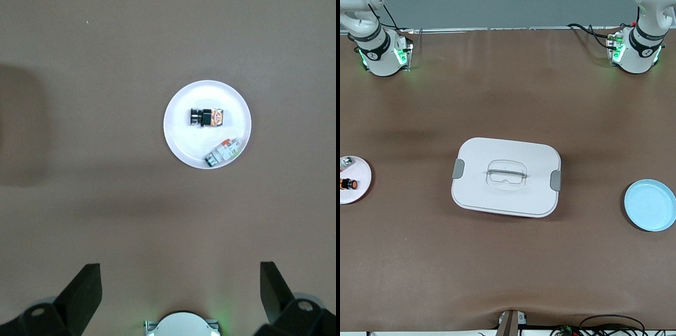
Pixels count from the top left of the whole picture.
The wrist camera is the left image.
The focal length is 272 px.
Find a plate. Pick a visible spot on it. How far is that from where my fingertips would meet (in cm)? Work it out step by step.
Where the fingertips would meet: pixel (180, 267), depth ≈ 16.4 cm
Plate: pixel (183, 140), depth ≈ 58.6 cm
Forward = object depth − fingertip depth = 58.6 − 16.4 = 42.2 cm
Right of the fingertips ≈ -2.2 cm
Down from the fingertips ≈ -12.2 cm
Straight-line distance = √(forward² + right² + down²) = √(42.2² + (-2.2)² + (-12.2)²) = 44.0 cm
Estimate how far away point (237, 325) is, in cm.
68.4
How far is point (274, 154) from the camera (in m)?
0.596
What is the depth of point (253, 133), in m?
0.587
